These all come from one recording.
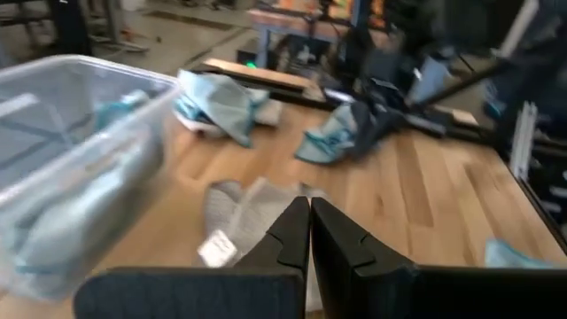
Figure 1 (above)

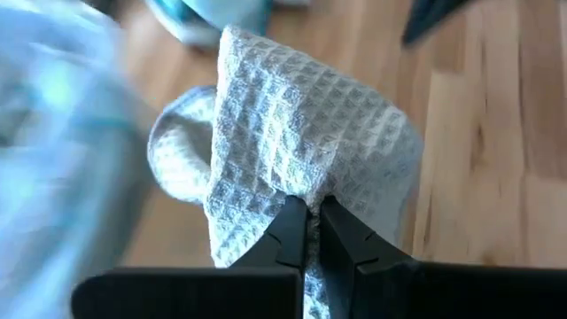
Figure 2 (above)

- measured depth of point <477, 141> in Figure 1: 63.6 cm.
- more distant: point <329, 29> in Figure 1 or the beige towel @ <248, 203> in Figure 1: Point <329, 29> in Figure 1.
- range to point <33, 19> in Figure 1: 276.6 cm.
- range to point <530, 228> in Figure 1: 43.6 cm.
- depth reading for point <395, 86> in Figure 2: 29.9 cm.
